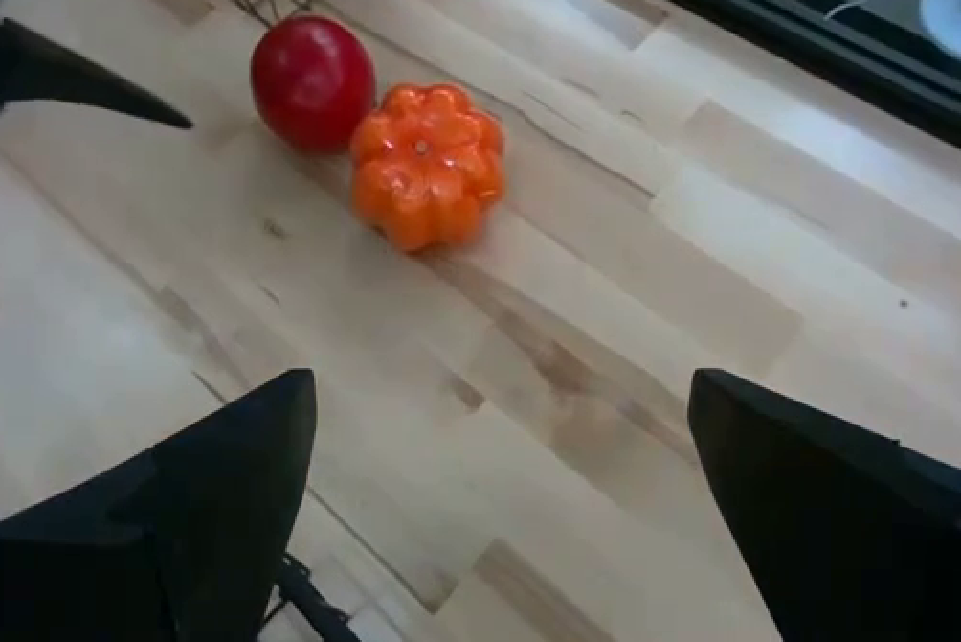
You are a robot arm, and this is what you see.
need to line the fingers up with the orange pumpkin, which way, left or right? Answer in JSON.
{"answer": "left"}
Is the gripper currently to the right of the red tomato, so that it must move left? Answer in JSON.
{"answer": true}
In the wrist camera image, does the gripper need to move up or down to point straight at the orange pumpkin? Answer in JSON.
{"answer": "up"}
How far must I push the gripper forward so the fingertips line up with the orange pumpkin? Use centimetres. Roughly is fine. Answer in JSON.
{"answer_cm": 20}
